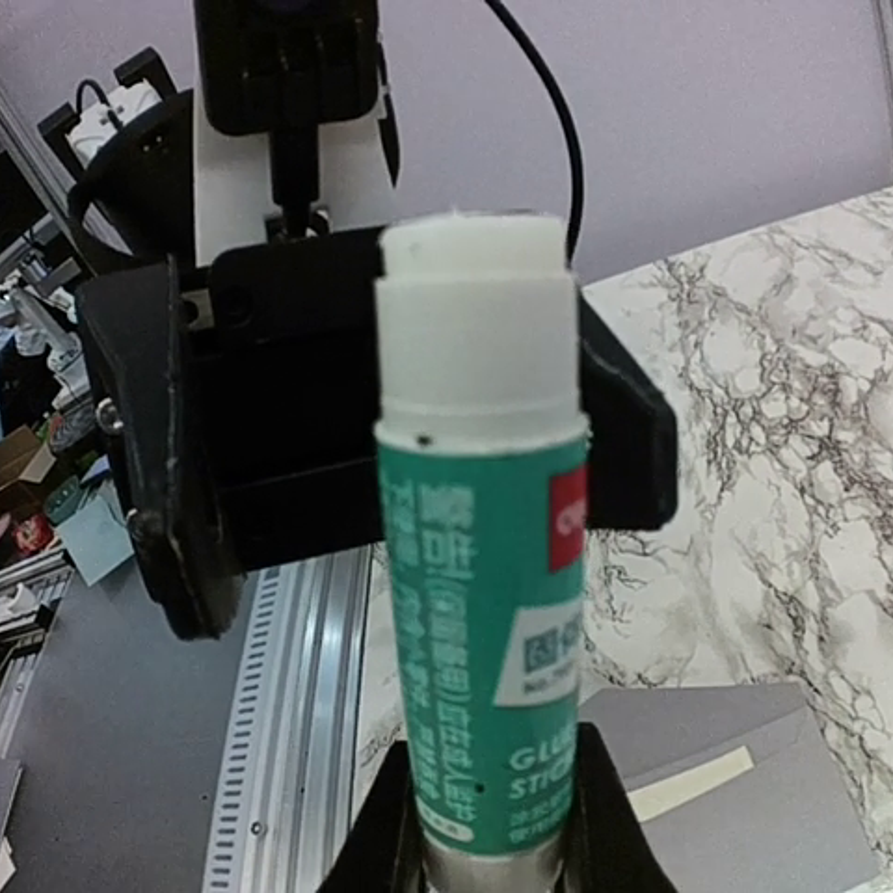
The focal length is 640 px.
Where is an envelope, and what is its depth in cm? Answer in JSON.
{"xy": [776, 828], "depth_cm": 27.3}
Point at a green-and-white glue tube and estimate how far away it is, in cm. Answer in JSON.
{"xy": [484, 428], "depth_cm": 5.1}
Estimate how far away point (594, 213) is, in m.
0.732
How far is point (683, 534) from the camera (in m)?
0.439
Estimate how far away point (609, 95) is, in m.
0.638
